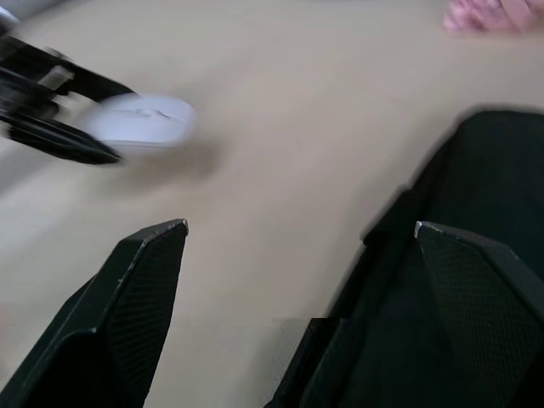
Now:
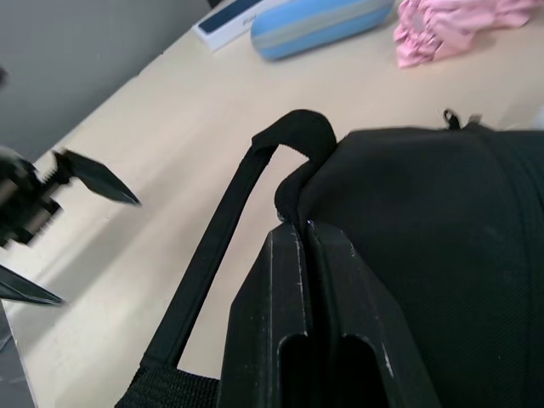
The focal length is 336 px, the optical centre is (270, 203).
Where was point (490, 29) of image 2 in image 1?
out of view
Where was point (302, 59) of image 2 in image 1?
out of view
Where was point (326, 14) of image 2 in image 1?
out of view
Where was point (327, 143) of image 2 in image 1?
moved
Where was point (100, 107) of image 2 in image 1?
out of view
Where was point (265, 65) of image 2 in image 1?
out of view
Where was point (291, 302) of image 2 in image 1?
on the gripper
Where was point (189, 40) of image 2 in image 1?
out of view
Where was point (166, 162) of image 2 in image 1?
[161, 66]
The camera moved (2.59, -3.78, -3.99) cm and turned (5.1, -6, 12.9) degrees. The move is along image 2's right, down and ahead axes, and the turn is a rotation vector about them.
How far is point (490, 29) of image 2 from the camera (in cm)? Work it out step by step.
In image 1: out of view, so can't triangulate
Depth by eye ≈ 35.3 cm
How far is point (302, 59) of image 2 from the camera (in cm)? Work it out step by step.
In image 1: out of view, so can't triangulate
Depth by eye ≈ 45.1 cm
